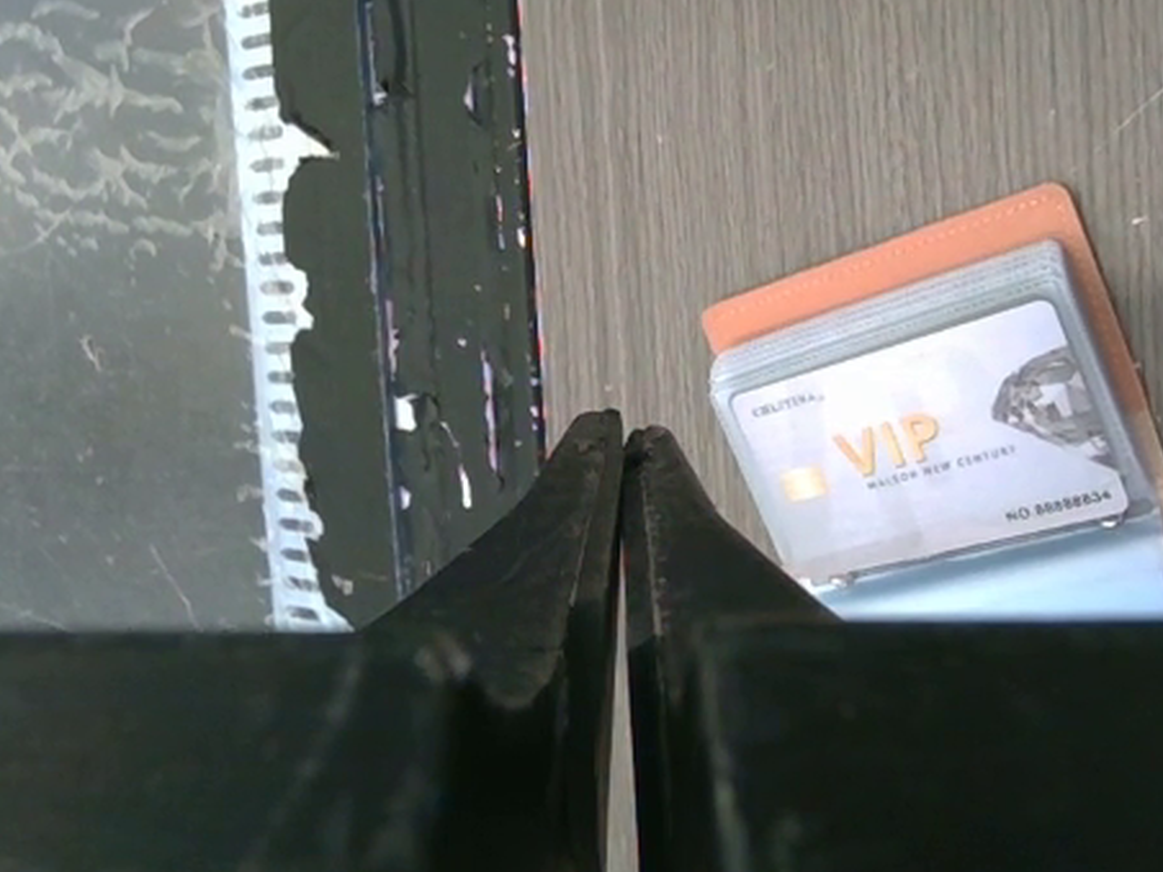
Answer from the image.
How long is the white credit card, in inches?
3.5 inches

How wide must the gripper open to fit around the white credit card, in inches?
2.1 inches

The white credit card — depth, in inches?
10.8 inches

